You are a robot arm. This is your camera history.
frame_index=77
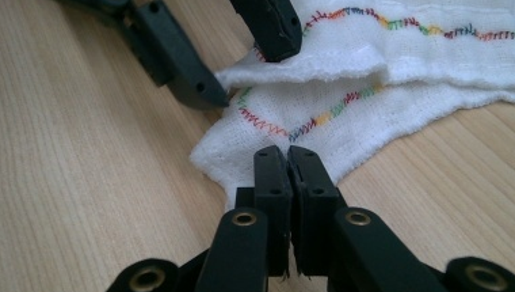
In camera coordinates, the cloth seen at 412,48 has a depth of 14 centimetres.
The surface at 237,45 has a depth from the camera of 16 centimetres.
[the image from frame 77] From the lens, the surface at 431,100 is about 14 centimetres away.
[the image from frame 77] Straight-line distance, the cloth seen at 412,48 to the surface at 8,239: 19 centimetres.
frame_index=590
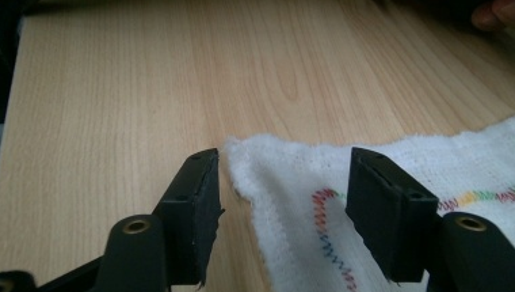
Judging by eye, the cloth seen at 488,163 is 14 centimetres from the camera.
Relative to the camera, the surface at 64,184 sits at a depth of 11 centimetres.
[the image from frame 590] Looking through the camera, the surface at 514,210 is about 12 centimetres away.
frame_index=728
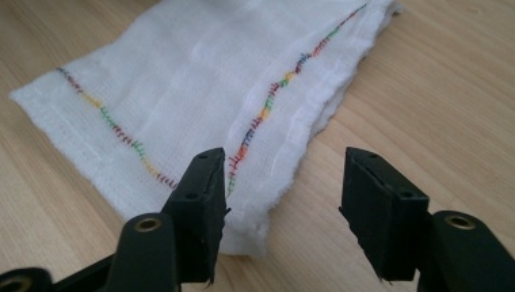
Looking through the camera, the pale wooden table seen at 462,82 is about 21 centimetres away.
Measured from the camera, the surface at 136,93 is 18 centimetres away.
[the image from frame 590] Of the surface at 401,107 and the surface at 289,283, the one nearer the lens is the surface at 289,283.
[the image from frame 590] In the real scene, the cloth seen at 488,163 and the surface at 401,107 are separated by 5 centimetres, point to point.
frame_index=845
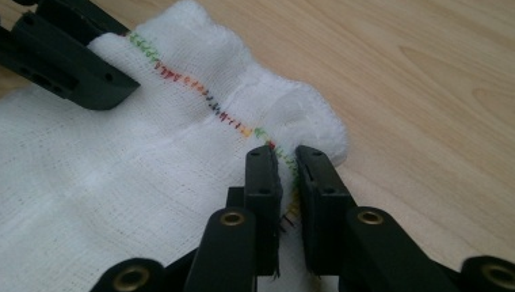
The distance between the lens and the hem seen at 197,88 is 10 centimetres.
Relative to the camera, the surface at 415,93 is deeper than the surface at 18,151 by 4 centimetres.
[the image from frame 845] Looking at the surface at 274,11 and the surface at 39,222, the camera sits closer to the surface at 39,222.
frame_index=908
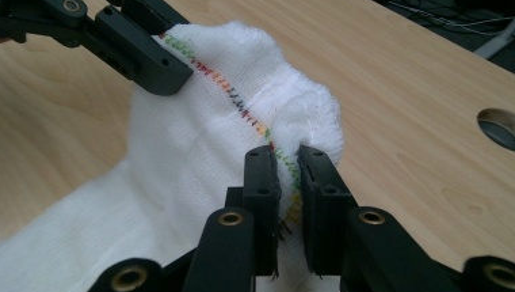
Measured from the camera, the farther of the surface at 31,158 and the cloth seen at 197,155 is the surface at 31,158.
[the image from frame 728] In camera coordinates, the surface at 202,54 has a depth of 19 centimetres.
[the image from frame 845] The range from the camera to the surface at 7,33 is 9 centimetres.
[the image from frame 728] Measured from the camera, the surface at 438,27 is 24 centimetres away.
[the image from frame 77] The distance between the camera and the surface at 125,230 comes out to 11 centimetres.
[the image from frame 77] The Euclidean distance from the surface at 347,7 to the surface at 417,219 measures 10 centimetres.
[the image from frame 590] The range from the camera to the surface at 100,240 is 11 centimetres.
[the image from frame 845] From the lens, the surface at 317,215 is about 7 centimetres away.
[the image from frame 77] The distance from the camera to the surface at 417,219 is 12 centimetres.
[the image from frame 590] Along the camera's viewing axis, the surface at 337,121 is 14 centimetres out.
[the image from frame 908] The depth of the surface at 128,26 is 12 centimetres.
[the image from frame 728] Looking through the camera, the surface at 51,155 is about 16 centimetres away.
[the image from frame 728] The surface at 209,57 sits 19 centimetres from the camera.
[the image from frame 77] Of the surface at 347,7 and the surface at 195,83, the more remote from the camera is the surface at 347,7.
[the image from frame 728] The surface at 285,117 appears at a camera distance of 18 centimetres.
